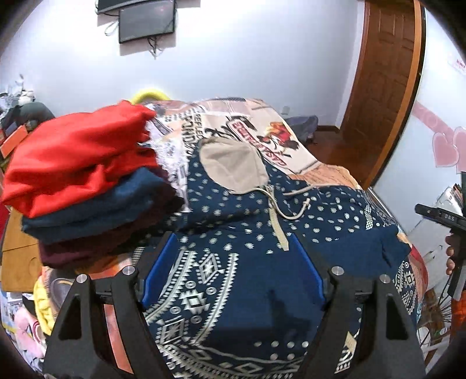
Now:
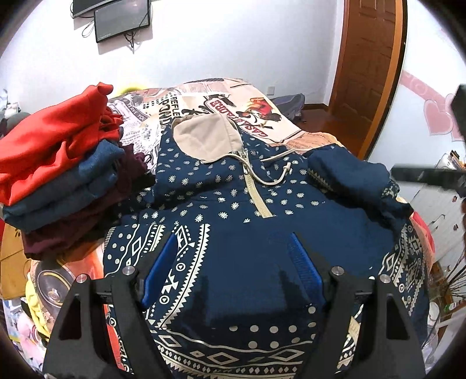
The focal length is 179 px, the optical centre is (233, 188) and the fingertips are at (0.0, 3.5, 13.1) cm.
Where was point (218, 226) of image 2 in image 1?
[244, 255]
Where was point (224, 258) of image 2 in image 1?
[251, 284]
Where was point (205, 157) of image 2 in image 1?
[233, 187]
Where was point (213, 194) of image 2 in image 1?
[241, 225]
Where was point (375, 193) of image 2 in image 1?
[382, 235]
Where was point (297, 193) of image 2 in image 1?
[314, 228]
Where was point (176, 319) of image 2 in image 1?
[209, 337]
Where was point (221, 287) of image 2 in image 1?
[248, 309]
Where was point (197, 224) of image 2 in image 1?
[226, 252]
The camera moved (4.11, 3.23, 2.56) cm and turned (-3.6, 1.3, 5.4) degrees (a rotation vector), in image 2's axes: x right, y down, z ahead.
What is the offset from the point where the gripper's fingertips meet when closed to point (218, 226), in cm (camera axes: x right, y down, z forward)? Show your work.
In image 1: (244, 255)
Lens distortion: too large to triangulate
Depth by eye ≈ 23.8 cm
Right of the camera = (x - centre x) × depth / focal length = (218 - 233) × 23.8 / 179 = -2.0 cm
Down from the camera = (y - centre y) × depth / focal length = (226 - 188) × 23.8 / 179 = 5.1 cm
From the fingertips = (right, down, depth) - fingertips = (-2.0, 5.1, 23.8) - (0.0, 3.5, 13.1) = (-2.0, 1.6, 10.7) cm
Is that point where the fingertips would close? no
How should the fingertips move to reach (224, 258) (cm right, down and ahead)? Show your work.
In image 1: (251, 284)
Lens distortion: too large to triangulate
Depth by eye ≈ 20.1 cm
Right of the camera ≈ -1.0 cm
Down from the camera ≈ 8.3 cm
From the fingertips = (right, down, depth) - fingertips = (-1.0, 8.3, 20.1) - (0.0, 3.5, 13.1) = (-1.0, 4.8, 7.0) cm
Is that point where the fingertips would close? no
